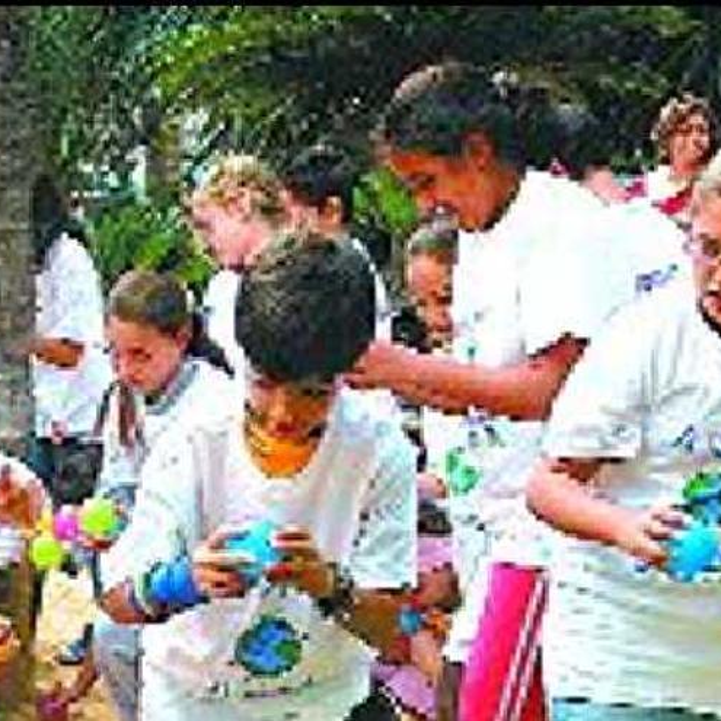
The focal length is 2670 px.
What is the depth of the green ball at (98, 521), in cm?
537.1
